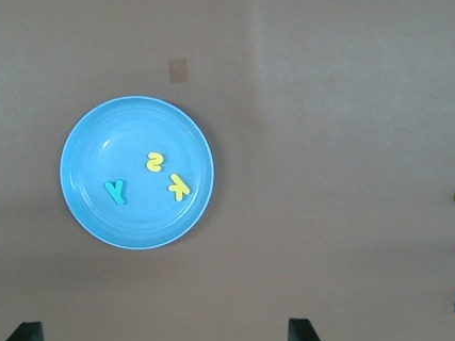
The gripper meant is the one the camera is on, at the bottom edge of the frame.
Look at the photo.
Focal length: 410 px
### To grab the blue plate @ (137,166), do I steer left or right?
Left.

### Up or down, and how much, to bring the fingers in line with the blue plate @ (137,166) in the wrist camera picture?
Up by 35 millimeters.

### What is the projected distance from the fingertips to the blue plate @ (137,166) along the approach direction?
388 millimeters.

